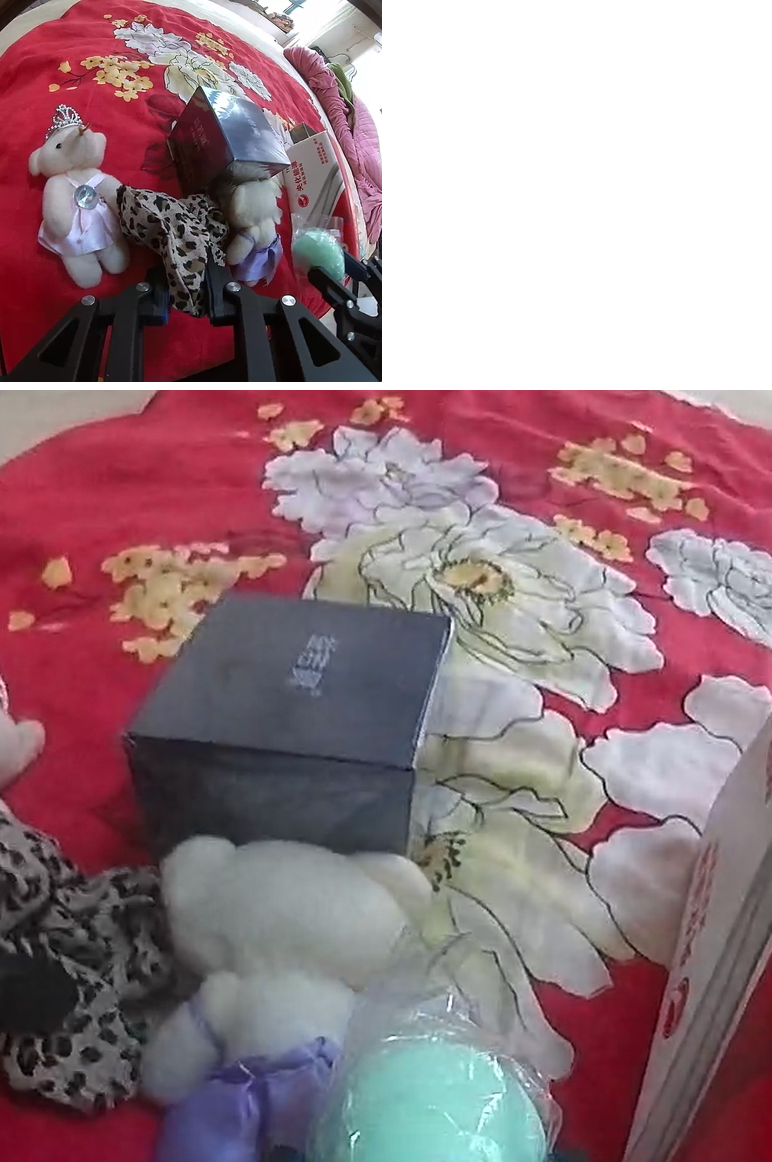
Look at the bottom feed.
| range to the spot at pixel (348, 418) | 49.0 centimetres. |
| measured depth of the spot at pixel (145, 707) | 19.1 centimetres. |
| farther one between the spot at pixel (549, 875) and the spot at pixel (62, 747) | The spot at pixel (62, 747). |
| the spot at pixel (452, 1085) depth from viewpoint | 11.0 centimetres. |
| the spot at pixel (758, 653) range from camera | 31.8 centimetres. |
